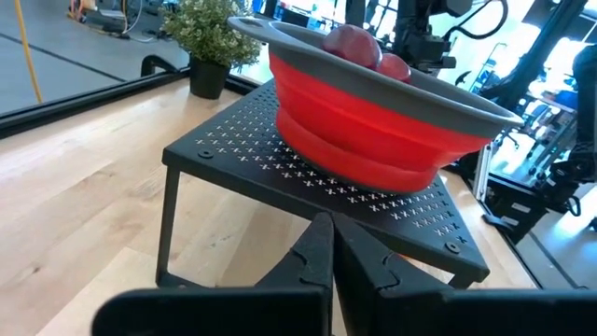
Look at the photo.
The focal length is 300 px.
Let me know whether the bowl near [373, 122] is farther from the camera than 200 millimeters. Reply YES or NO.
NO
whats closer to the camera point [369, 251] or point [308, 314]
point [308, 314]
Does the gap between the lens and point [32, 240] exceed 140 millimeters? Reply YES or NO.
YES
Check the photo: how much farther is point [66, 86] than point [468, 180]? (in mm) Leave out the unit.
1581
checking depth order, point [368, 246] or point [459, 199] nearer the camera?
point [368, 246]
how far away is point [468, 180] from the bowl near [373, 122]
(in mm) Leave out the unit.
687
